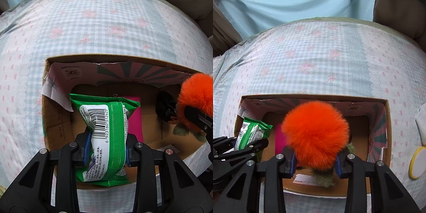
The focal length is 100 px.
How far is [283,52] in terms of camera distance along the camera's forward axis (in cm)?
32.1

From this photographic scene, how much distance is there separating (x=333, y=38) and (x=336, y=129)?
357 millimetres

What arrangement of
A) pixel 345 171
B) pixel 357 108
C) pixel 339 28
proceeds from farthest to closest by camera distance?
1. pixel 339 28
2. pixel 357 108
3. pixel 345 171

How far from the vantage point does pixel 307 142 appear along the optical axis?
7.9cm

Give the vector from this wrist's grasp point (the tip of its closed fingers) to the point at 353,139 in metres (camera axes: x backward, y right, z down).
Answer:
(-0.076, 0.079, 0.027)

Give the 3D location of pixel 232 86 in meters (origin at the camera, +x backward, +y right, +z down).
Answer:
(-0.319, -0.387, -0.096)

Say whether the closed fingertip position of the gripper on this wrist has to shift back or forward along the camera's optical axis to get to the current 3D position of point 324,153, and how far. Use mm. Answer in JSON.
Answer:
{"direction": "back", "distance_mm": 50}

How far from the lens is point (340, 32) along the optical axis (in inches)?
12.55

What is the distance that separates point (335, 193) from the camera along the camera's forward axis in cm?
10.8

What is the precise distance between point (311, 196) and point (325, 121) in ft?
0.406

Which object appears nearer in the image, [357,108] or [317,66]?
[357,108]

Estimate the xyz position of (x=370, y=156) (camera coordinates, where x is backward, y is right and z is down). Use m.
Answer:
(-0.175, 0.110, 0.104)

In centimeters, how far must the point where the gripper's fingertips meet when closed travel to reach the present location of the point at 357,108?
9.7

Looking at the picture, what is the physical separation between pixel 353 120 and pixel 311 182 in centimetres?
15.5

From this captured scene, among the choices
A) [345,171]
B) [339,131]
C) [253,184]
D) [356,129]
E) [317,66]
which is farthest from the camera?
[317,66]

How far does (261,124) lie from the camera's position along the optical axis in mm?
170

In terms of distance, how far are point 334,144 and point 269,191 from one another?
0.062 m

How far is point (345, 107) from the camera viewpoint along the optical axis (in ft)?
0.573

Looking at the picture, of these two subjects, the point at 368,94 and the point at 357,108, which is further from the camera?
the point at 368,94

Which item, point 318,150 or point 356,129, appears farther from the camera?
point 356,129

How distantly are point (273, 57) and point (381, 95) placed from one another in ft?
1.248

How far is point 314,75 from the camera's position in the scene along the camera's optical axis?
0.268 meters

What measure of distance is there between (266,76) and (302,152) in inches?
12.05

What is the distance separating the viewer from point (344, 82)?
251 mm

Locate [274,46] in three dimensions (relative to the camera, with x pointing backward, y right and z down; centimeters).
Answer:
(-34.6, -18.9, -26.2)

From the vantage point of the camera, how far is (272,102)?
0.625 ft

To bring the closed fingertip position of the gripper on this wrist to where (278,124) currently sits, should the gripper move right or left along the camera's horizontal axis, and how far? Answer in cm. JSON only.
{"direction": "left", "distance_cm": 9.5}
